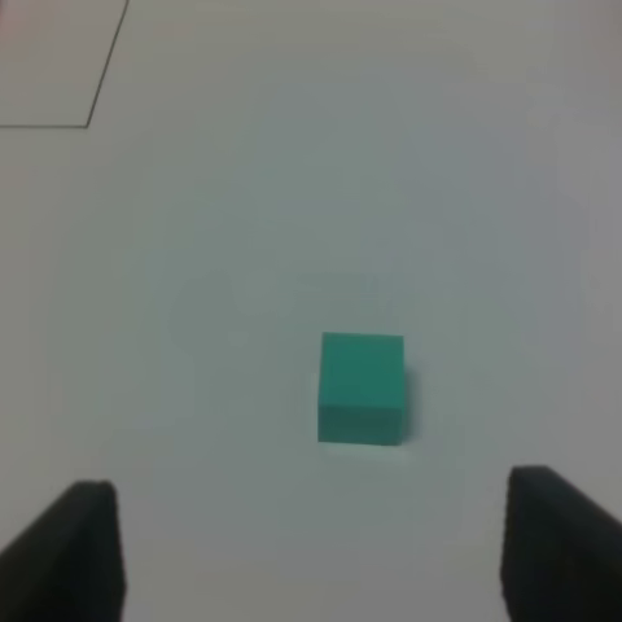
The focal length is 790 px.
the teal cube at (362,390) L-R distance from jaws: right 4.3 centimetres
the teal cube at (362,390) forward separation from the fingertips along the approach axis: 22.5 centimetres
